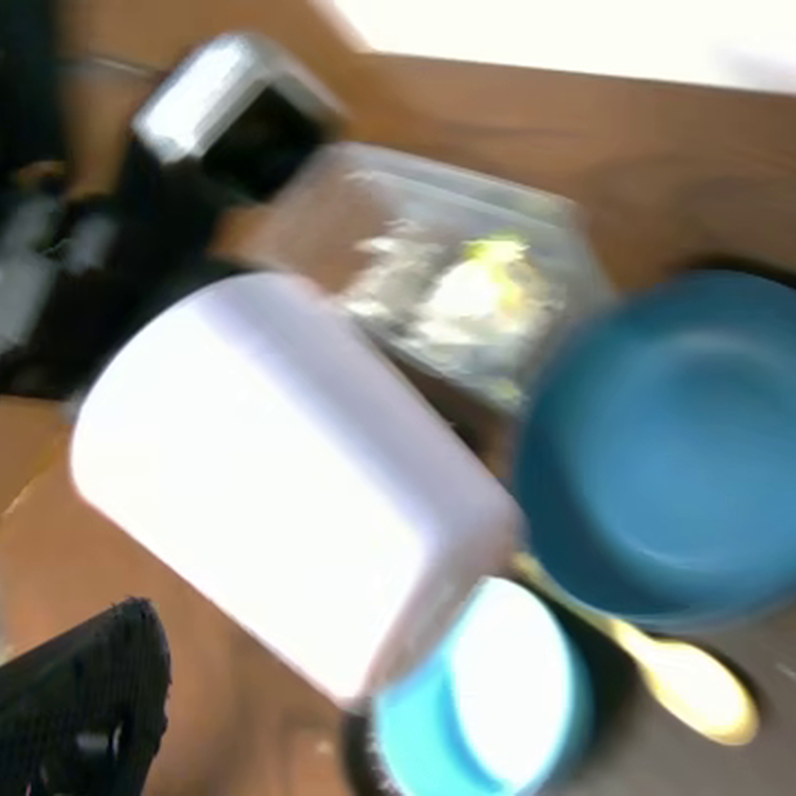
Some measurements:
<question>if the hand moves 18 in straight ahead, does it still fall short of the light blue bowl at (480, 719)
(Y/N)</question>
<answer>N.</answer>
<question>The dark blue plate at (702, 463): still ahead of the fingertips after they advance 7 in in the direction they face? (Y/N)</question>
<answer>Y.</answer>
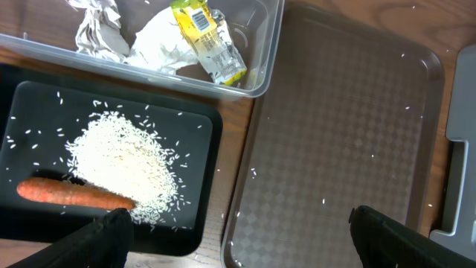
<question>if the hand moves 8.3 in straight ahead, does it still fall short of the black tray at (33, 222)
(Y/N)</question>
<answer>N.</answer>
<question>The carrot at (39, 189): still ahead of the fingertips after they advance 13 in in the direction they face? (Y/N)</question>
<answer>N.</answer>
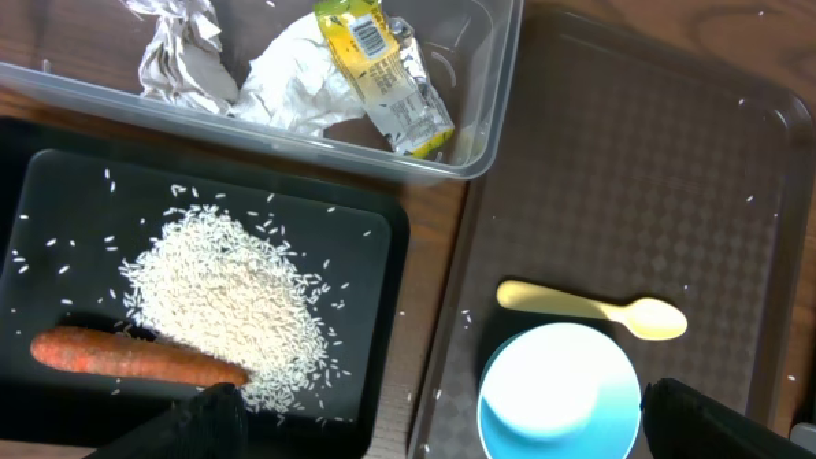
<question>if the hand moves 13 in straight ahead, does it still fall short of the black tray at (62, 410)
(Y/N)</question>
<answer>N.</answer>
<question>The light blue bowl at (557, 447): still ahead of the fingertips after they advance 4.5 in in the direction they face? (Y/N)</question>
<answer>Y.</answer>
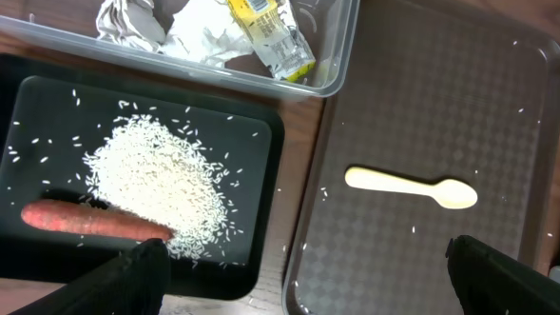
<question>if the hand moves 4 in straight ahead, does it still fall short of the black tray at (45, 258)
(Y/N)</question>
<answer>Y.</answer>
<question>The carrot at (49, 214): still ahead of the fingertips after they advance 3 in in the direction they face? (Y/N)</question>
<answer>Y.</answer>
